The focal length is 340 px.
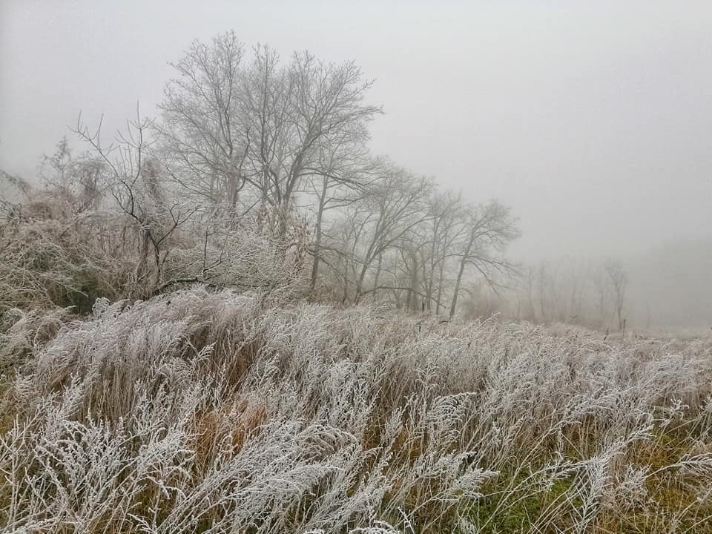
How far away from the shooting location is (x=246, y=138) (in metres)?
15.4

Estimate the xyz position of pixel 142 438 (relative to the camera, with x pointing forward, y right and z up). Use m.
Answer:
(2.00, -1.27, -1.02)

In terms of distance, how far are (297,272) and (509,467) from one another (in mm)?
6543

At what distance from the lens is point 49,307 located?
4.35 metres

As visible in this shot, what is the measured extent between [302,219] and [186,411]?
26.1ft

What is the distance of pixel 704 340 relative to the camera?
9.46 meters

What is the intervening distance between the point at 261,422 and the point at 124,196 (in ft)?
18.5

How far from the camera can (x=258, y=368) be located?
3.05 m

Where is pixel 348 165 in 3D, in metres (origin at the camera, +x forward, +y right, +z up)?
(18.02, -0.42, 5.46)

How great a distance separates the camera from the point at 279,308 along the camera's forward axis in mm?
5328

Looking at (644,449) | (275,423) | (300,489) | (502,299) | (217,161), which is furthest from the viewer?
(502,299)

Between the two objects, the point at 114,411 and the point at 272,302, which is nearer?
the point at 114,411

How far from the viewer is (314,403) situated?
2.57 m

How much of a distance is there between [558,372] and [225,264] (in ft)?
17.6

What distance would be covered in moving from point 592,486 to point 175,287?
6.04 metres

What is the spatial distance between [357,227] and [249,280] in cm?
1886

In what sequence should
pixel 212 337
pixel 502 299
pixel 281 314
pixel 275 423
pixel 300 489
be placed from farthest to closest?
1. pixel 502 299
2. pixel 281 314
3. pixel 212 337
4. pixel 275 423
5. pixel 300 489

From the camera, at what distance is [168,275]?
5988mm

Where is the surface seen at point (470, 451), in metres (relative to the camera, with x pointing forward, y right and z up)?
(2.19, 0.75, -1.20)

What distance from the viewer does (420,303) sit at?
84.9 feet

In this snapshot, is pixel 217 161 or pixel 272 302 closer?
pixel 272 302

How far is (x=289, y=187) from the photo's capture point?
1669 cm

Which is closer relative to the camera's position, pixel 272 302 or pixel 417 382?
pixel 417 382
